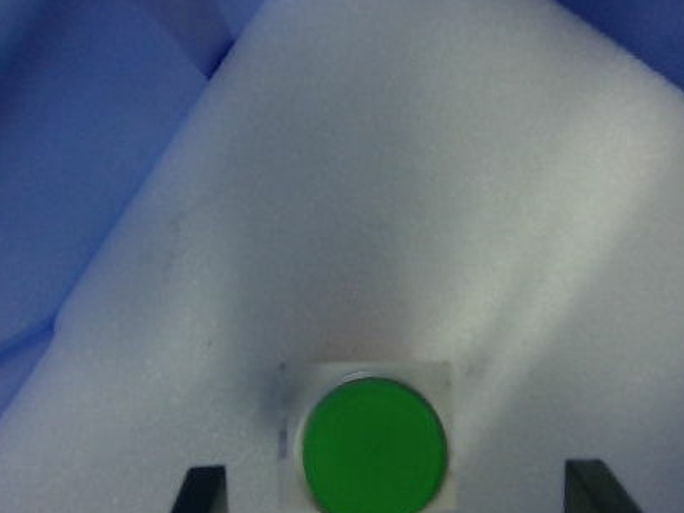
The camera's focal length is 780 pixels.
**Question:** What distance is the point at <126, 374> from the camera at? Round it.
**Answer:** Looking through the camera, the point at <126, 374> is about 21 cm away.

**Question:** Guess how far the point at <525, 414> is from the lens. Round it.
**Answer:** Relative to the camera, the point at <525, 414> sits at a depth of 22 cm.

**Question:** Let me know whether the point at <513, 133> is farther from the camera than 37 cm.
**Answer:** No.

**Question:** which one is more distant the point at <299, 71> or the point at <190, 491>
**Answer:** Of the point at <299, 71> and the point at <190, 491>, the one sitting further away is the point at <299, 71>.

